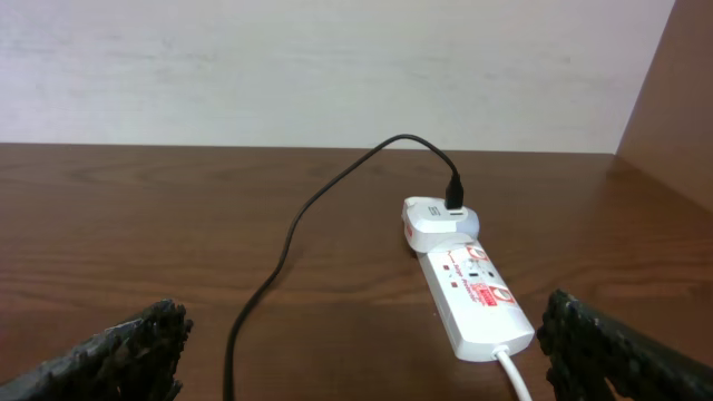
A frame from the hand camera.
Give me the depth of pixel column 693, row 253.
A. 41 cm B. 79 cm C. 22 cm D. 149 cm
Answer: A. 41 cm
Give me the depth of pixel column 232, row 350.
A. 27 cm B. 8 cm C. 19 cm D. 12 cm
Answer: A. 27 cm
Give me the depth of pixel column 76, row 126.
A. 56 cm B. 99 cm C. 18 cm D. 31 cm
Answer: A. 56 cm
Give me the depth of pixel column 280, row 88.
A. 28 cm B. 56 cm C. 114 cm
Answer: B. 56 cm
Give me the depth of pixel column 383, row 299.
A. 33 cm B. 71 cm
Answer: A. 33 cm
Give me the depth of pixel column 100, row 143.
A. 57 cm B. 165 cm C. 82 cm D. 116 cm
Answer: A. 57 cm
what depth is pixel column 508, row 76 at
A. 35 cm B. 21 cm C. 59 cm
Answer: C. 59 cm
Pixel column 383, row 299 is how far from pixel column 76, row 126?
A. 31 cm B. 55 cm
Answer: B. 55 cm
